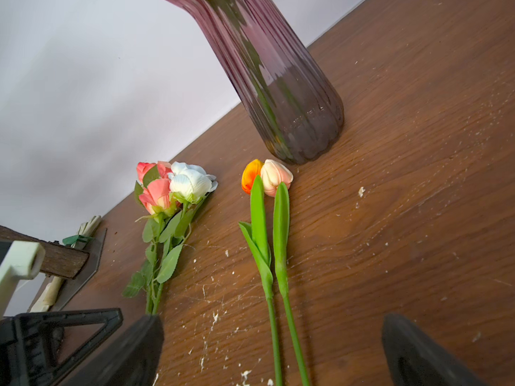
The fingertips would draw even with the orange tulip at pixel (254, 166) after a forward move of 0.23 m.
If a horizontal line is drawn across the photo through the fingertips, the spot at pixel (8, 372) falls below it.
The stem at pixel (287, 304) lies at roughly 0.19 m from the camera.
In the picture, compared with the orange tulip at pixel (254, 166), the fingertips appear lower.
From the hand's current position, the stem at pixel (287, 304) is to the right.
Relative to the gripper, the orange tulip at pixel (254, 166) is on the left.
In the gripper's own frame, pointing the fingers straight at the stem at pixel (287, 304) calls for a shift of 0.02 m right and 0.07 m down.
